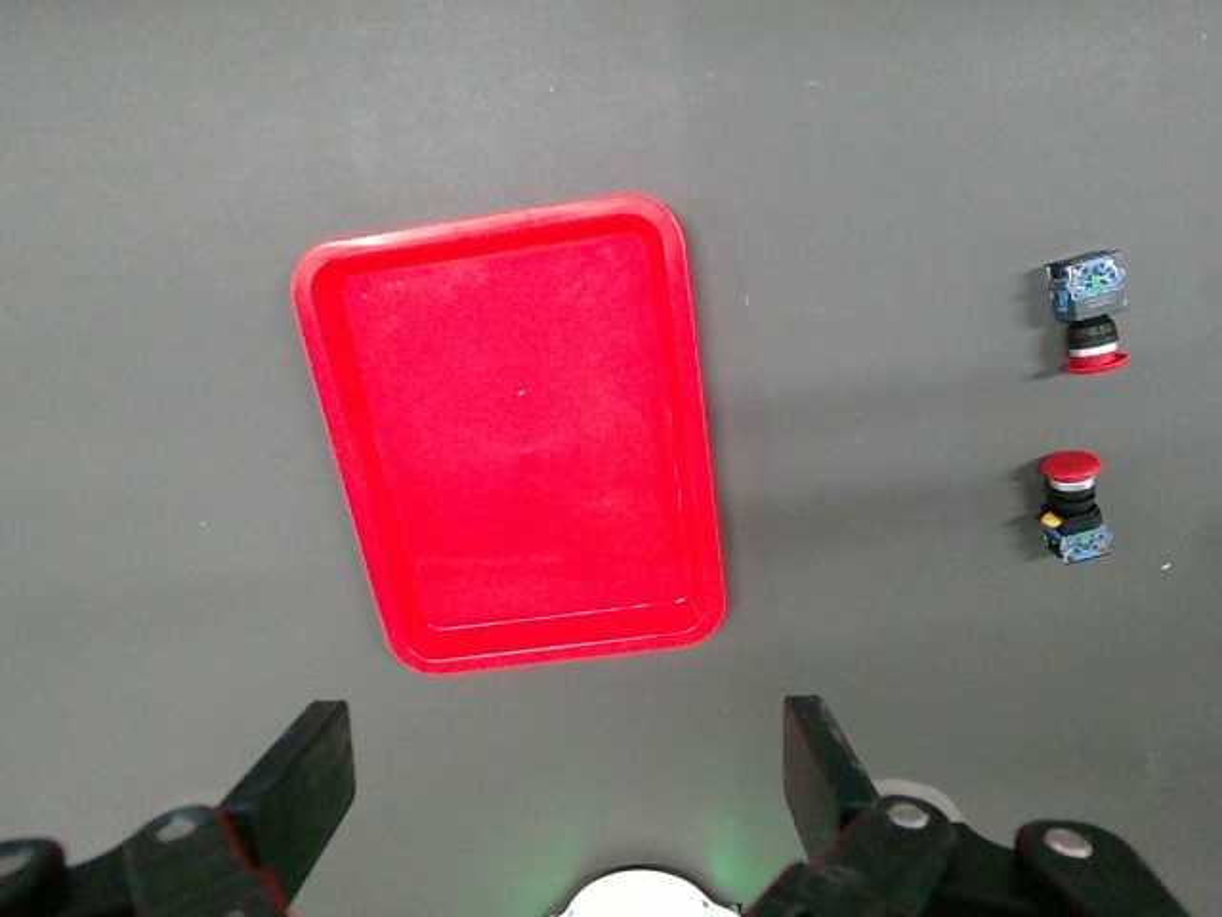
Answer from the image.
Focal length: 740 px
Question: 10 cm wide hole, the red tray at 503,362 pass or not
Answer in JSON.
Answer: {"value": false}

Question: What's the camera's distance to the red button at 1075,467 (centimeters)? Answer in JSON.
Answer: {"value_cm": 52.9}

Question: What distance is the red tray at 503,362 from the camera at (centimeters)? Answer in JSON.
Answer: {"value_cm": 53.2}

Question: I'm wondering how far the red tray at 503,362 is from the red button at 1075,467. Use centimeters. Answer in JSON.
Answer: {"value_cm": 41.9}

